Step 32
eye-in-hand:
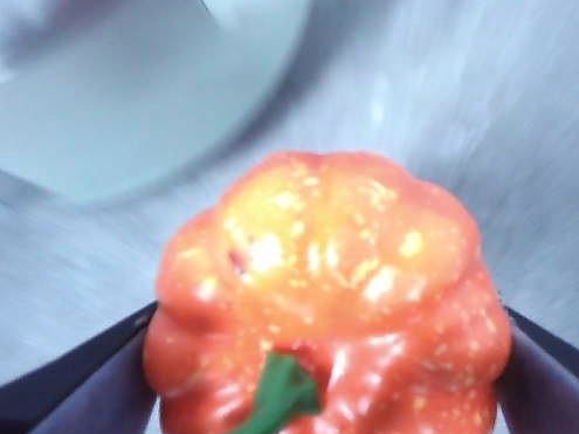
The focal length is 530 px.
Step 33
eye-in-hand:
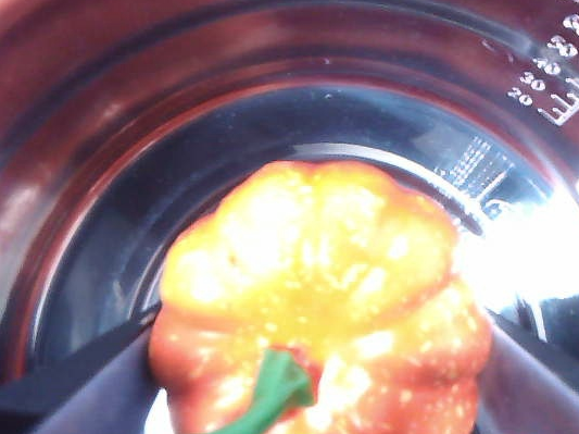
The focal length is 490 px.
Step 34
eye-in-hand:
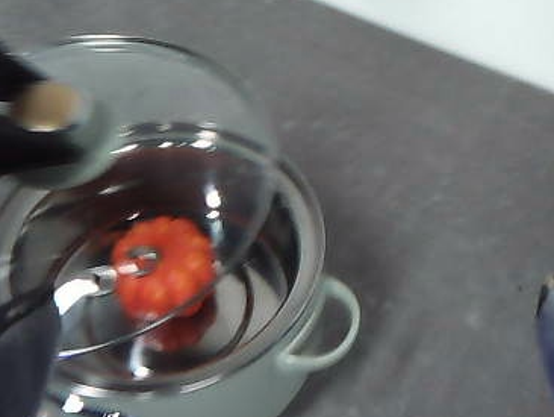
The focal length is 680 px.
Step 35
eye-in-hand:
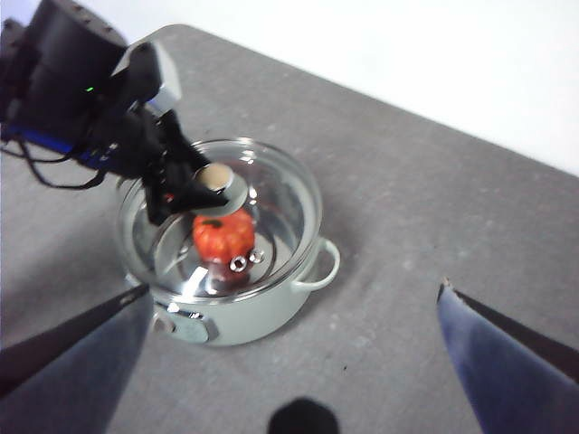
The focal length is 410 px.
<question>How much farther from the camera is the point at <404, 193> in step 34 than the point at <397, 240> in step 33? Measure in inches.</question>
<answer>23.4</answer>
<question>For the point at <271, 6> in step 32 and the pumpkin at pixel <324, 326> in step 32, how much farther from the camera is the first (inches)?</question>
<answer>4.2</answer>
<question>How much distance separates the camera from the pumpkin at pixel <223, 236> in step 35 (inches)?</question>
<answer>20.0</answer>
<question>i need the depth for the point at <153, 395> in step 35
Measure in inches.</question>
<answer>19.1</answer>
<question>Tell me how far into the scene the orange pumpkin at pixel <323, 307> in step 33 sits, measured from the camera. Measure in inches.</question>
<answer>3.9</answer>
